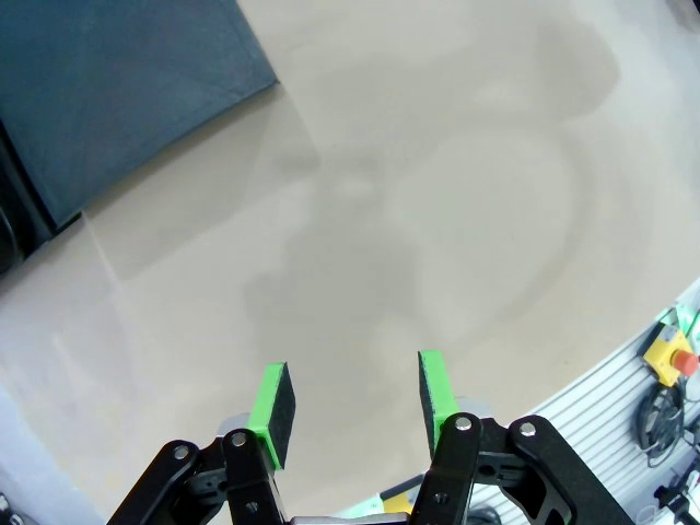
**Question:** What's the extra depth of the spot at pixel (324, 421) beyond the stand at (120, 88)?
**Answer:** around 130 mm

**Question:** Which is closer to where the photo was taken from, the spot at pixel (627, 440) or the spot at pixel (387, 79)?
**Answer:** the spot at pixel (387, 79)

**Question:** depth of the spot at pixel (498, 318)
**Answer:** around 363 mm

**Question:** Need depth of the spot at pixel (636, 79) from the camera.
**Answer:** around 332 mm

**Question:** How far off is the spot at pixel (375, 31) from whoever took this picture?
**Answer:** around 312 mm

